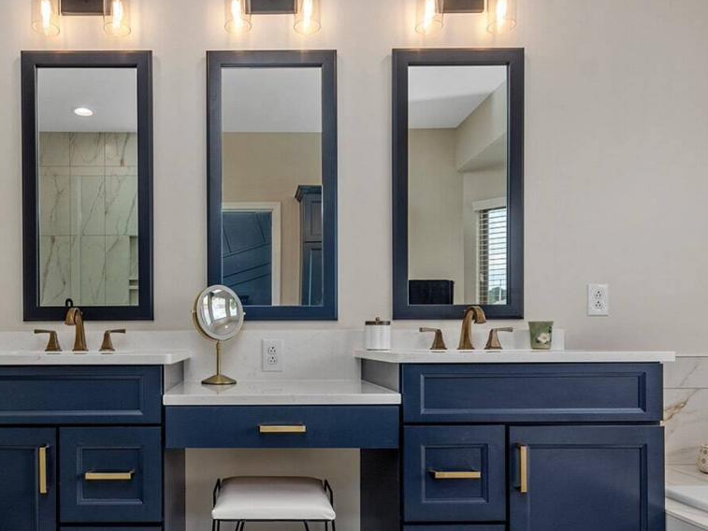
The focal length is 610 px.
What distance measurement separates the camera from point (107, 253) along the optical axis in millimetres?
2273

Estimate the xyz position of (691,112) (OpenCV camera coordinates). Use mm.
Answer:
(1284, -580, 2301)

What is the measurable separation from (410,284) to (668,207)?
1026mm

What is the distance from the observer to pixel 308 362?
224cm

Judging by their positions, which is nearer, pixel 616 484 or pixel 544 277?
pixel 616 484

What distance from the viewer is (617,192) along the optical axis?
90.1 inches

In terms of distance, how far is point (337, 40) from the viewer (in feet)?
7.62

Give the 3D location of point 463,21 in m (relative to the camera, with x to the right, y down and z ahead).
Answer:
(0.41, -0.91, 2.33)

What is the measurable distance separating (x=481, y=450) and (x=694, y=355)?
107 centimetres

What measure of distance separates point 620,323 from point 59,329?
6.79 feet

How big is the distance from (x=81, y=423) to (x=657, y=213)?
2.09m

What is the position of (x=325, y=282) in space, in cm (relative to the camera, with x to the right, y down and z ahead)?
(-11, 7, 227)

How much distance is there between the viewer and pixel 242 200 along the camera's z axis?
229cm

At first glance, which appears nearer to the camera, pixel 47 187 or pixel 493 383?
pixel 493 383

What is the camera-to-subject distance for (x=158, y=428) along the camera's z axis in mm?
1749

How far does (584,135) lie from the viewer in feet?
7.56

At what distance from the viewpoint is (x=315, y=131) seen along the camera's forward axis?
7.56 feet

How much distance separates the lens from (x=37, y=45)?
2338 millimetres

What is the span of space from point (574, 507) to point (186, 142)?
1.79 meters

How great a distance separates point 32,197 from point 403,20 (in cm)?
150
